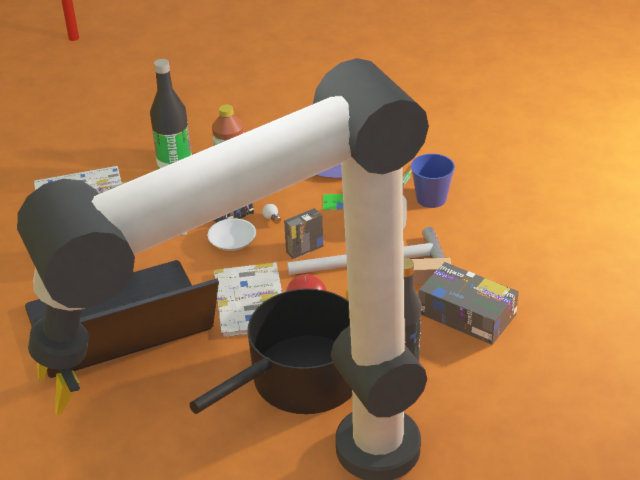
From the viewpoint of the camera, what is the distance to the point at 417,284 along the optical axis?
2.206 m

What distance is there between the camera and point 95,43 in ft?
9.801

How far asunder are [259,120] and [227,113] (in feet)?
0.795

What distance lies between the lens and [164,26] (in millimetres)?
3049

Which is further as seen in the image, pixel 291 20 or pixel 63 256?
pixel 291 20

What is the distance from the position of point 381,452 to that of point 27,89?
147.0cm

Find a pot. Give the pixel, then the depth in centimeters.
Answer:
(293,342), 208.8 centimeters

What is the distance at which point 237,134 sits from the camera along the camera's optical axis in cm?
246.2

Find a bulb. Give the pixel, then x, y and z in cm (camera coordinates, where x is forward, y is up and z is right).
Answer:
(271,213), at (235.7, 5.5, -10.1)

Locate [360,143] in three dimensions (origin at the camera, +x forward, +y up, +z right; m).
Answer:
(1.408, 0.120, 0.050)

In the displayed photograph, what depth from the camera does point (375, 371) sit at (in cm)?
169.9

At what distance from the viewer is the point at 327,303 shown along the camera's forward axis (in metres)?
2.043

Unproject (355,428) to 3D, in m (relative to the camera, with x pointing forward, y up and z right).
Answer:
(1.832, -0.304, 0.057)

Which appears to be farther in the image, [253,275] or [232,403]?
[253,275]

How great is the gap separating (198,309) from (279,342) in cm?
16.9

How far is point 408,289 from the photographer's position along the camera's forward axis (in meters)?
1.920

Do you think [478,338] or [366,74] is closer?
[366,74]

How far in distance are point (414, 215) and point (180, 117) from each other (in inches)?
20.81

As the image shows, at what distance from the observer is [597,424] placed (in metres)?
1.919
